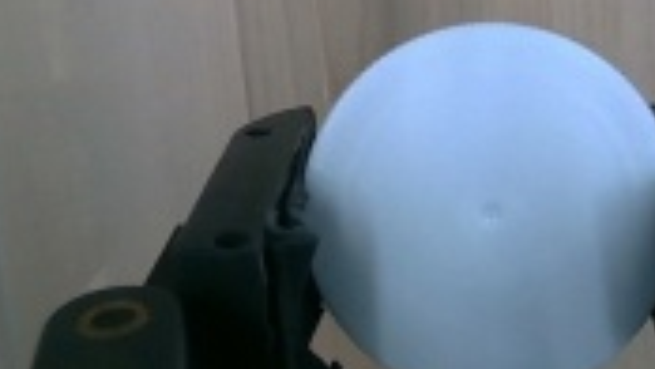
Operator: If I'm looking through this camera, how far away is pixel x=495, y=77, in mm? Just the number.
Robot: 87
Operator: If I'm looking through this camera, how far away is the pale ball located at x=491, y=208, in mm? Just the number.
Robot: 85
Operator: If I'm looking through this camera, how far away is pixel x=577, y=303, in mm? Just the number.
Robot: 85
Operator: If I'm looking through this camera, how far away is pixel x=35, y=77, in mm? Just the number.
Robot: 161
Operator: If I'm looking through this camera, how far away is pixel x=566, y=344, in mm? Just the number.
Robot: 85
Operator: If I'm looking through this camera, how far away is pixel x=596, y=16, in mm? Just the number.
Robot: 143
